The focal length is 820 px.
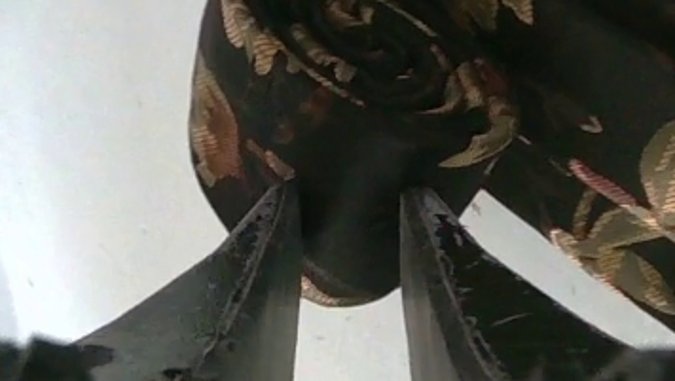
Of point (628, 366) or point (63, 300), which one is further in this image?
point (63, 300)

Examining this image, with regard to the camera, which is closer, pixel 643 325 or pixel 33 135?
pixel 643 325

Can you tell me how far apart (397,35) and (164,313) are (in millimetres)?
79

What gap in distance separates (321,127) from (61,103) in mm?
194

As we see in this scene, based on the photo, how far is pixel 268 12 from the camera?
0.143 m

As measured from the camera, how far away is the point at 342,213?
0.143m

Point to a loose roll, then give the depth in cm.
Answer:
(357, 48), 14.5 cm

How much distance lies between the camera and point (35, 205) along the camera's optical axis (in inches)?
13.88

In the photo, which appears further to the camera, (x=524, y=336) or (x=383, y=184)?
(x=383, y=184)

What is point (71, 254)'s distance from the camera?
0.350 metres

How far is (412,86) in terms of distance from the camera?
0.466 feet

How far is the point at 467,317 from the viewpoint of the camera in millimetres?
87

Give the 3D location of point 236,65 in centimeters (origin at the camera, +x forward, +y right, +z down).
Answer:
(14.3, -1.8, -2.2)

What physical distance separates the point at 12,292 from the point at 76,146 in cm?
13.6

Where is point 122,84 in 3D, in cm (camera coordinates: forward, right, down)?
(27.1, -7.2, -3.6)

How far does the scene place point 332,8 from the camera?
151mm

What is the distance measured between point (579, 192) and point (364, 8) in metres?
0.057

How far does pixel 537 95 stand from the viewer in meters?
0.159
